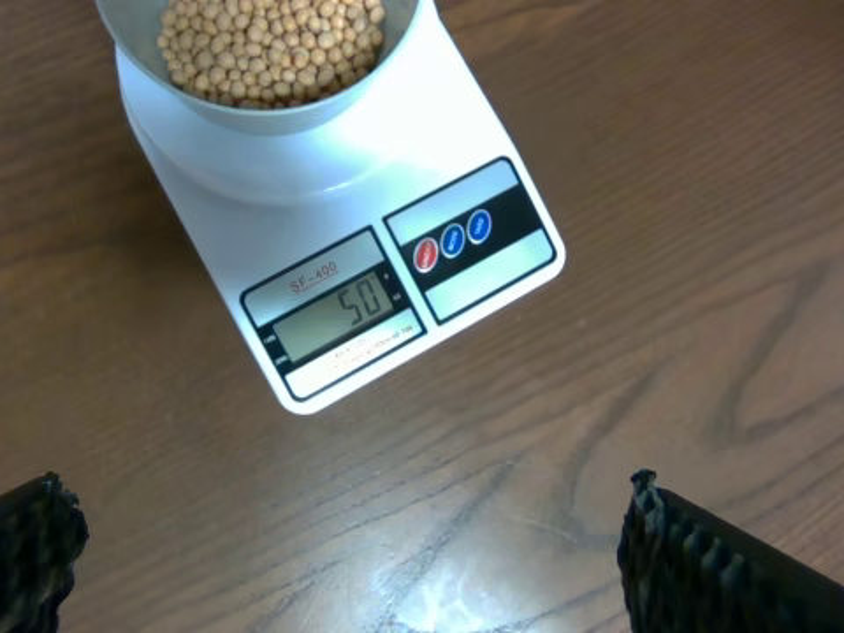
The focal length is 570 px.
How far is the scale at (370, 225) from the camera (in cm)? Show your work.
Actual size ≈ 15.2 cm
Opposite edges: (181, 222), (468, 68)
Size in pixels = √((468 − 181)² + (222 − 68)²) = 326 px
Distance = focal length × actual size ÷ size in pixels = 570 × 15.2 ÷ 326 = 26.6 cm
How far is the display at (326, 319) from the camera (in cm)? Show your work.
Actual size ≈ 5.1 cm
Opposite edges: (282, 342), (384, 291)
Size in pixels = √((384 − 282)² + (342 − 291)²) = 114 px
Distance = focal length × actual size ÷ size in pixels = 570 × 5.1 ÷ 114 = 25.5 cm
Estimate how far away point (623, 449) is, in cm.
27.7
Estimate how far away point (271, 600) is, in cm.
25.7
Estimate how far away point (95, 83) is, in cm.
27.7
